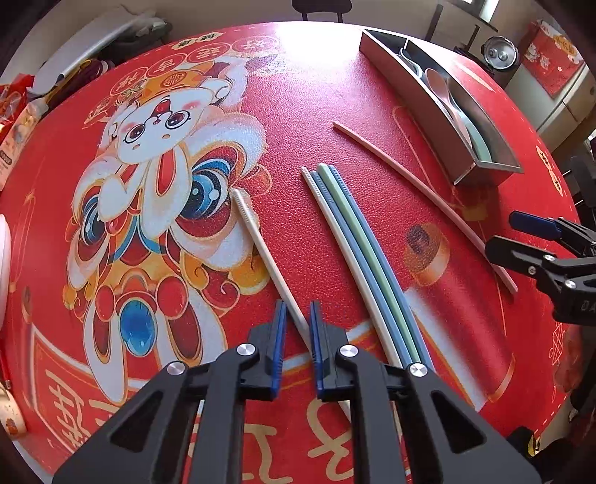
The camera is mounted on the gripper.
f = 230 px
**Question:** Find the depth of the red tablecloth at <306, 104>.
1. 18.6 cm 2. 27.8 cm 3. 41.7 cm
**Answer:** 1

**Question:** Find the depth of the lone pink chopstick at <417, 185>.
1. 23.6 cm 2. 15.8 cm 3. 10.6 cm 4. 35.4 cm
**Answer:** 2

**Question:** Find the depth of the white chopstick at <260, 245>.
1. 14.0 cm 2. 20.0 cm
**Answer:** 1

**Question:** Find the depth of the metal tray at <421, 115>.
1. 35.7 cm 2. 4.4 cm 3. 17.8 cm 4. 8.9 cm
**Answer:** 3

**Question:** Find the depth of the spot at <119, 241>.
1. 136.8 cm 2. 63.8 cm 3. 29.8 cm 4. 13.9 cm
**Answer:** 4

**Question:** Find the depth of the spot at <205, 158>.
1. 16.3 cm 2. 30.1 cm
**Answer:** 1

